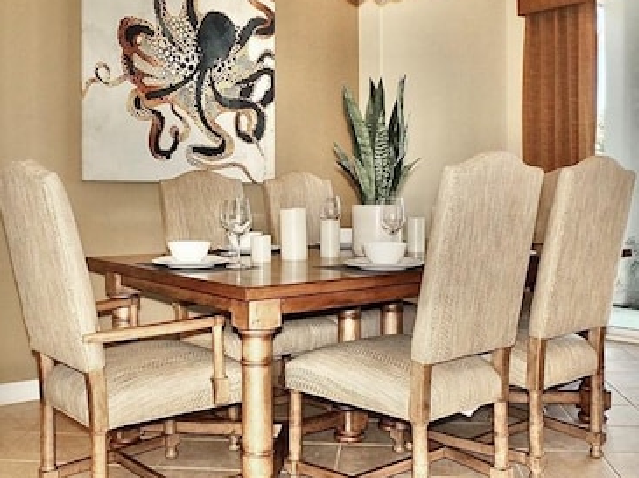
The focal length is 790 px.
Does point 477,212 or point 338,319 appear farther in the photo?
point 338,319

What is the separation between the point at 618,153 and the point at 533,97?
67 centimetres

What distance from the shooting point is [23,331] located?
3.69 meters

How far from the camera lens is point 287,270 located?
8.35 ft

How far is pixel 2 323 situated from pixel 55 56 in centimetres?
128

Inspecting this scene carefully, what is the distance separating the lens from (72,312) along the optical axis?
212 cm

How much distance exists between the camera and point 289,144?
4660 mm

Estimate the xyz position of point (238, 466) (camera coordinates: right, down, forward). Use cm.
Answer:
(-29, 80, 280)

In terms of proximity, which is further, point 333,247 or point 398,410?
point 333,247

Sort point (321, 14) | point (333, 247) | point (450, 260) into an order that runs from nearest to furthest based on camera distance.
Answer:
point (450, 260), point (333, 247), point (321, 14)

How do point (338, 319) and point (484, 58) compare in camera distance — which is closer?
point (338, 319)

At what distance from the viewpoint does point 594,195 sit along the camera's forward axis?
8.74ft

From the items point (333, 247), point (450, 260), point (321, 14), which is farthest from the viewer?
point (321, 14)

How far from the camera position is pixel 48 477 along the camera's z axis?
8.04 feet

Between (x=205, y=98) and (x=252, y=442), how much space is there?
2353mm

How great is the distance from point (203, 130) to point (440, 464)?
2.16 metres

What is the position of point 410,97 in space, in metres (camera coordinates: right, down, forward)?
(0.58, -0.91, 5.06)

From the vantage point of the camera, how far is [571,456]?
2.93 metres

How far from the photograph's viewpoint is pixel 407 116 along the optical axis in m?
5.10

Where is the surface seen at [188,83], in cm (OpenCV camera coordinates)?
(-69, -82, 408)

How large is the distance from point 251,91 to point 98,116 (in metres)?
0.93

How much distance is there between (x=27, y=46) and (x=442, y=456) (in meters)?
2.60

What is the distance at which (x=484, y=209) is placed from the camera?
88.1 inches
